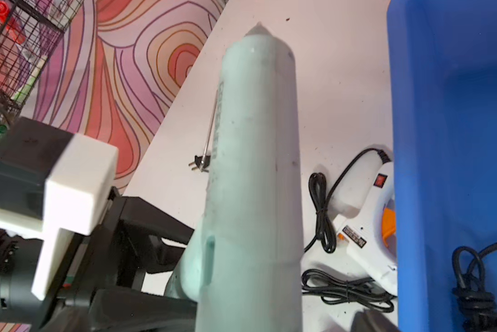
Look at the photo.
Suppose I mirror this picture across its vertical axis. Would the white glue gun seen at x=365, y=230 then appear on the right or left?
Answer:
left
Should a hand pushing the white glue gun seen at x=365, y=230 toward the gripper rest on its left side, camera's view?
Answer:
no
